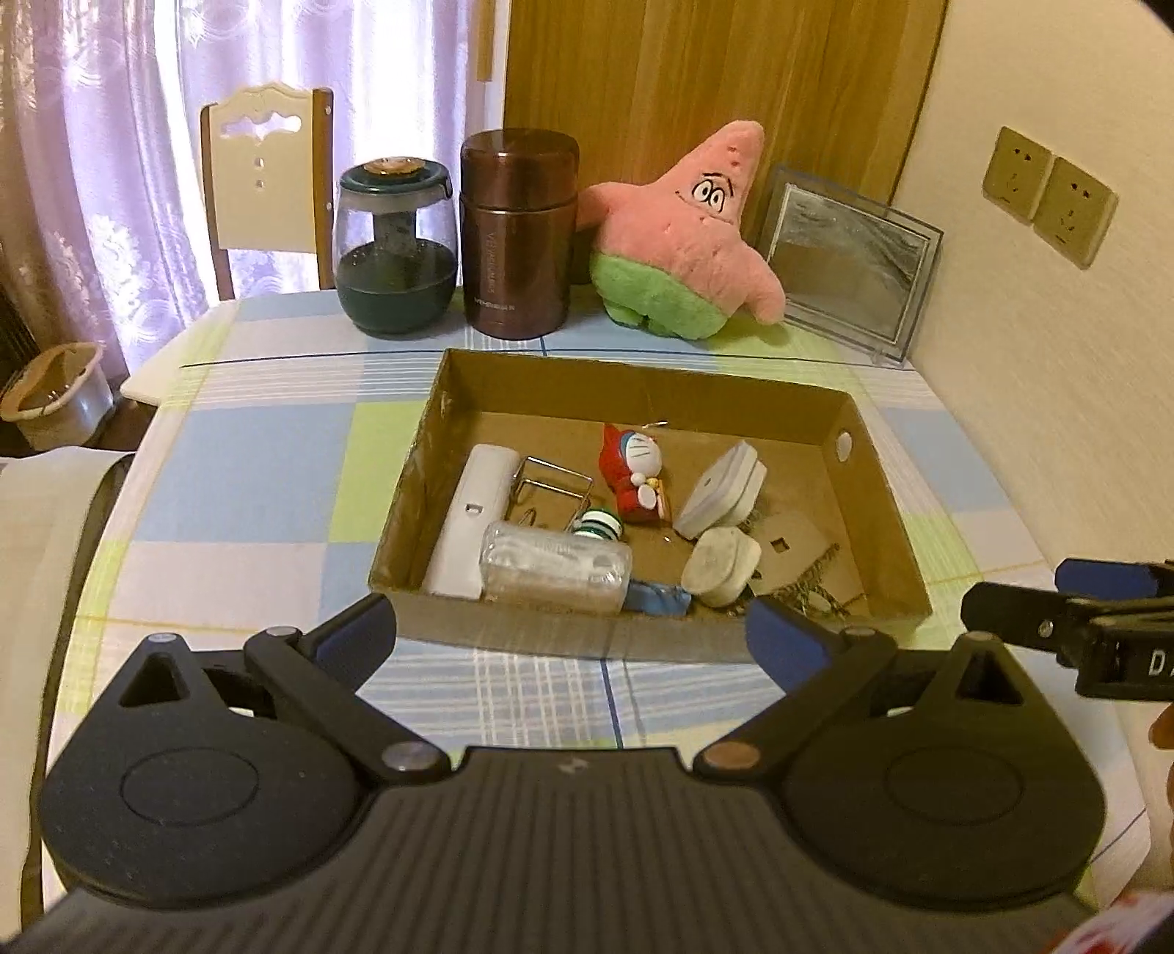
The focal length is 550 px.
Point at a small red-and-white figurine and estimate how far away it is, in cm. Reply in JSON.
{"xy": [629, 459], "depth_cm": 37.3}
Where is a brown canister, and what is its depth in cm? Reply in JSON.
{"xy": [519, 177], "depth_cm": 42.1}
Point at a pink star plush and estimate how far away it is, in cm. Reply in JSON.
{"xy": [674, 266], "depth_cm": 47.3}
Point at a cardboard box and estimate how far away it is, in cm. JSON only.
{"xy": [548, 409], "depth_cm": 44.6}
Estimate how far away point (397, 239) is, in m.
0.45
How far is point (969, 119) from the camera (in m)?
0.40
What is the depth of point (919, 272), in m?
0.51
